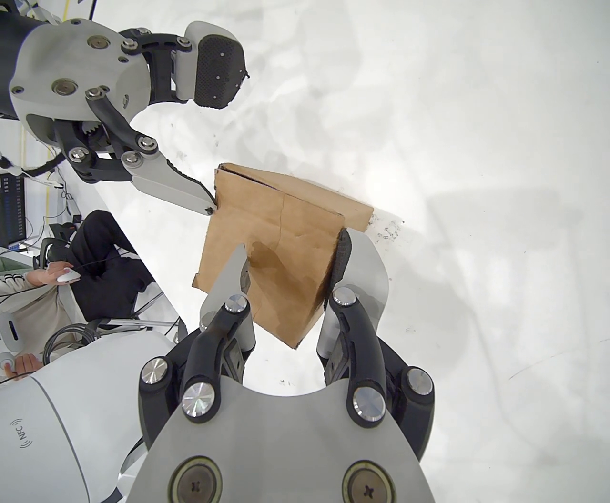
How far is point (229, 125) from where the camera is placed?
0.226 m

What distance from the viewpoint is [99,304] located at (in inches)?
32.95

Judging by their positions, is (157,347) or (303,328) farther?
(157,347)

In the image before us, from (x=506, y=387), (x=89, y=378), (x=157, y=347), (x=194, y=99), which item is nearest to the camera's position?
(x=506, y=387)

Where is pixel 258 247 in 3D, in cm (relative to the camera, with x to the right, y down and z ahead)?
(-2.1, 0.4, 12.9)

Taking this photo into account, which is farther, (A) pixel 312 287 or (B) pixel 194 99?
(B) pixel 194 99

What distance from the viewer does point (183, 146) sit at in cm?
26.9

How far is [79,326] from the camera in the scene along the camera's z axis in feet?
1.616

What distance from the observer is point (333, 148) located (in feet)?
0.575

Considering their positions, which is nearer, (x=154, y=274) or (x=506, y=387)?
(x=506, y=387)

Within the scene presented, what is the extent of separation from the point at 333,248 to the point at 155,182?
10.0 cm

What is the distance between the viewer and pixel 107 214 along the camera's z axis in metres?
0.931

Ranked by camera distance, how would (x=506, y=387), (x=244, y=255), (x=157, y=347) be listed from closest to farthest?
(x=244, y=255) → (x=506, y=387) → (x=157, y=347)

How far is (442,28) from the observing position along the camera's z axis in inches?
4.97

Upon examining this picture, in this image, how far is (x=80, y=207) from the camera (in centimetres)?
208.6

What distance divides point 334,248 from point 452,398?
0.159m

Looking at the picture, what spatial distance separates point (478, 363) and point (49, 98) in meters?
0.292

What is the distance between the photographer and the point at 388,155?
0.156 metres

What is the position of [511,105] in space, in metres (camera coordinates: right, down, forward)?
(0.122, -0.075, 0.116)

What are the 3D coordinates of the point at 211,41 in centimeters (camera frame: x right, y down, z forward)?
(-5.3, -12.9, 14.2)

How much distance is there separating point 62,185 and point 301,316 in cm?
321.6

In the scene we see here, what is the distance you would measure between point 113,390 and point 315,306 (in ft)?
1.252

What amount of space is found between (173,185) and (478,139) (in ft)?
0.582
